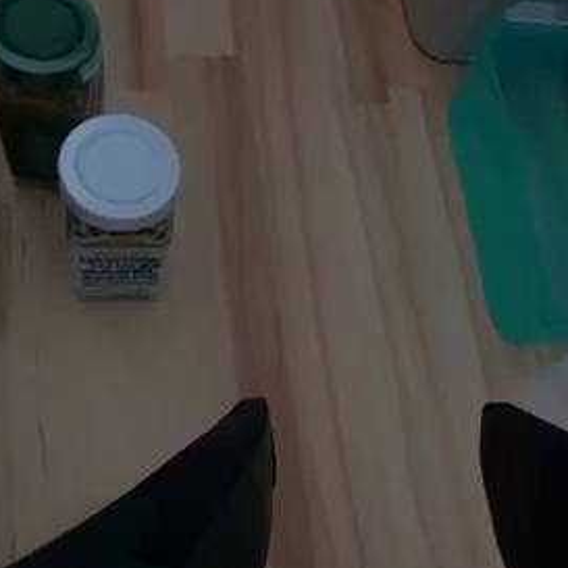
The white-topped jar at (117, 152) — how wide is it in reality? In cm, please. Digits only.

3.9

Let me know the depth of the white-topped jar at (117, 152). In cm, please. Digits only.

25.8

